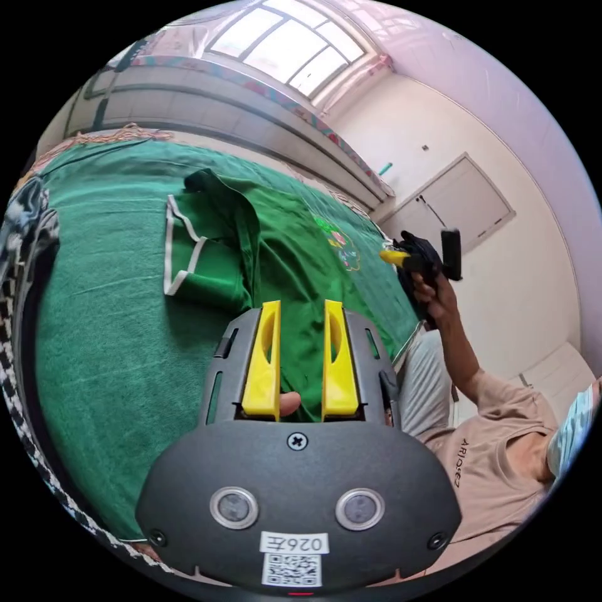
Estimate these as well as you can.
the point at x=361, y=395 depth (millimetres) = 66
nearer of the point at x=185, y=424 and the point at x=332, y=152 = point at x=185, y=424
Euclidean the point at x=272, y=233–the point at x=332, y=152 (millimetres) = 1529
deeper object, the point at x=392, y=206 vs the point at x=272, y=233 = point at x=392, y=206
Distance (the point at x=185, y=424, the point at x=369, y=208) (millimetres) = 3014
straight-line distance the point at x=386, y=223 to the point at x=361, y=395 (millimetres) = 2978
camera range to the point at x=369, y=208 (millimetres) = 2384
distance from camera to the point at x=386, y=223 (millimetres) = 2402
